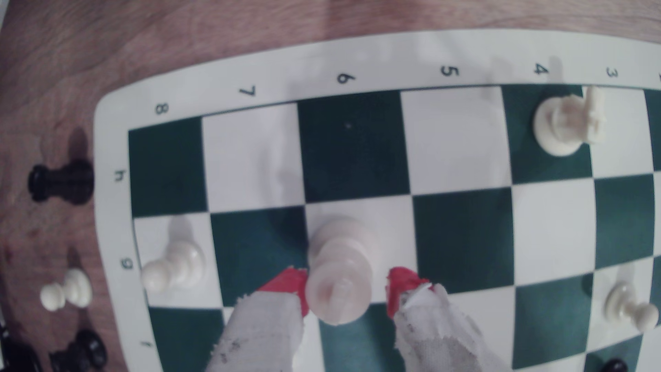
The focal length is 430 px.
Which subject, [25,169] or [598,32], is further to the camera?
[25,169]

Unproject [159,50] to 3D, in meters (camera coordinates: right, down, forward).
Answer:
(-0.081, -0.062, 0.157)

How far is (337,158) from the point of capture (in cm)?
15.1

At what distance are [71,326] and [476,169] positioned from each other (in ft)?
0.685

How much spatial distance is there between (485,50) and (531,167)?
0.155ft

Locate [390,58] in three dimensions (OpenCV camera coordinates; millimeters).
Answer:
(16, -50, 148)

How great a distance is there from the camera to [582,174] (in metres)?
0.143

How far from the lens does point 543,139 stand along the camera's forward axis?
140 mm

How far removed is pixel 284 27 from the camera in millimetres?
152

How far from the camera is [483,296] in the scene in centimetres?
14.8

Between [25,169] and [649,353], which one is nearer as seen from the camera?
[649,353]

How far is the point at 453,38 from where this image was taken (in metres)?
0.146

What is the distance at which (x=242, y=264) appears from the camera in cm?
15.5

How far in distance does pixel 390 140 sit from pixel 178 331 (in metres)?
0.117

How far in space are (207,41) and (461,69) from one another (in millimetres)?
101

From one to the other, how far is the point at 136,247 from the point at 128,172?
3.2 centimetres

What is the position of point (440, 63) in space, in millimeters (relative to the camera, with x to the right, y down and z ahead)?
(34, -48, 147)

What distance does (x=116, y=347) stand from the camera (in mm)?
164

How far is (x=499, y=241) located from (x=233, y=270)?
0.328 ft

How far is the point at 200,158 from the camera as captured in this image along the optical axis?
0.511 ft

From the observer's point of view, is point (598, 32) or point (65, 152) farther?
point (65, 152)
